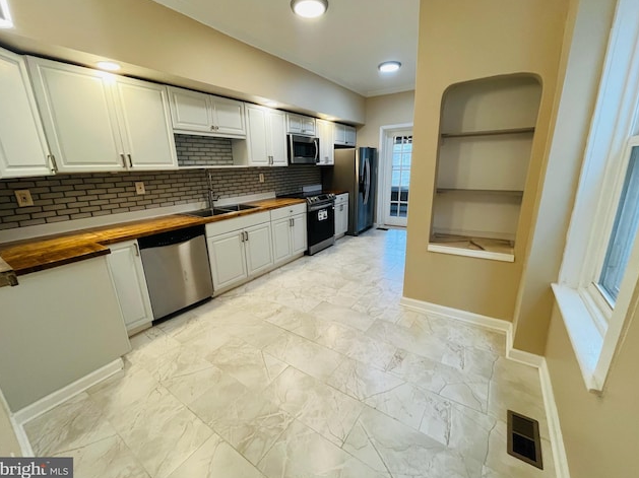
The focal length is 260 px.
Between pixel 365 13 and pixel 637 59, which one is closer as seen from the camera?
pixel 637 59

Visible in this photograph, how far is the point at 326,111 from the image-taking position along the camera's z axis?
425cm

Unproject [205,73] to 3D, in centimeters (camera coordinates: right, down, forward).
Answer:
(-109, -158, 253)

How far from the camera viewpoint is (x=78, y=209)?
232 cm

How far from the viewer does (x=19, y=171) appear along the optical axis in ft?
5.74

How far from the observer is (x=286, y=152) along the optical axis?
391 centimetres

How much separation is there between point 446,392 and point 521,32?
2.42 metres

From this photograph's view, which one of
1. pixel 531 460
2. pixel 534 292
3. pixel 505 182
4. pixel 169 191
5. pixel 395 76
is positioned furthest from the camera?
pixel 395 76

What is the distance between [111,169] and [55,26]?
0.94 meters

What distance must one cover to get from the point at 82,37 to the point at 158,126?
749mm

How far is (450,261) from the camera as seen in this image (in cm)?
240

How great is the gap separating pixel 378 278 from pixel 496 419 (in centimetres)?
196

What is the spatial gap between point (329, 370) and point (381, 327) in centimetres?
70

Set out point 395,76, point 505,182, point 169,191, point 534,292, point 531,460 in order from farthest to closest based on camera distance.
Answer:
1. point 395,76
2. point 169,191
3. point 505,182
4. point 534,292
5. point 531,460

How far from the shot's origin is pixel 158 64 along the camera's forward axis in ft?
7.20

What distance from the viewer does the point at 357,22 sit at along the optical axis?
2641 mm

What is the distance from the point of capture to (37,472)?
3.79 ft

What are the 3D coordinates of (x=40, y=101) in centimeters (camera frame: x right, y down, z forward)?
(-195, -95, 184)

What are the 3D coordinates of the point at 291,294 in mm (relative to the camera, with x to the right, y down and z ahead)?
(-325, 639, 3017)

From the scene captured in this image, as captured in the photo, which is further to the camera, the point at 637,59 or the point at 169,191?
the point at 169,191

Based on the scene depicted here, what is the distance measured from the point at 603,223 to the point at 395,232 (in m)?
4.06

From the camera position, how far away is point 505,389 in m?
1.70
